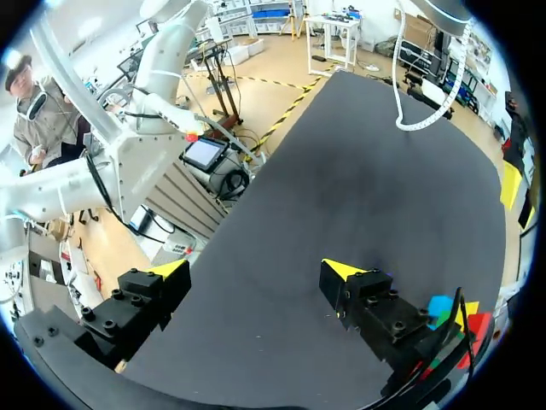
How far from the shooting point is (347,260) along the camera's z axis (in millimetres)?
199

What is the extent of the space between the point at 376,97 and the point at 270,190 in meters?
0.358

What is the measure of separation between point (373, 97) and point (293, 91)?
1.510 meters

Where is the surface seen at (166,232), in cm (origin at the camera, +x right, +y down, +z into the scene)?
(-44.1, 15.8, 75.0)

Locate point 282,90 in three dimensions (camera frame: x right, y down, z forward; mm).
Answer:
(221, -1119, 1611)

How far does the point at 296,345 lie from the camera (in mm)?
162

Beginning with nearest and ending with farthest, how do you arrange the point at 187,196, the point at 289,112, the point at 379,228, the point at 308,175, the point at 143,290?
the point at 143,290 < the point at 379,228 < the point at 308,175 < the point at 187,196 < the point at 289,112

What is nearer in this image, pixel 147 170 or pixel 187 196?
pixel 147 170

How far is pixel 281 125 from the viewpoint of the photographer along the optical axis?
138.0 cm

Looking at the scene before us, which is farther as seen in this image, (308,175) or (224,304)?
(308,175)

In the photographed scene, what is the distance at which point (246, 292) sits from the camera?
7.97 inches

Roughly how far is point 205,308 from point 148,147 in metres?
0.344

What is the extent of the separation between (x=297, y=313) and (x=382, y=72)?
2.987 m

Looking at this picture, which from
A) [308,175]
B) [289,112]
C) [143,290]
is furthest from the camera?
[289,112]

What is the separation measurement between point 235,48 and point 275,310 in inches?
121.73

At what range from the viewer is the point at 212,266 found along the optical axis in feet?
0.735

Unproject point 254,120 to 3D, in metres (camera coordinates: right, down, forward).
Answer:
(-0.058, -0.679, 1.454)

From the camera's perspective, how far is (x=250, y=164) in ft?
3.968

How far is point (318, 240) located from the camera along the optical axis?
8.53 inches

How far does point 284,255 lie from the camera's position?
21.6 centimetres

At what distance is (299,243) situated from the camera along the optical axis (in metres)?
0.220

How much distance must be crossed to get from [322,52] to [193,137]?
2947 mm

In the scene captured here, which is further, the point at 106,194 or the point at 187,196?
the point at 187,196
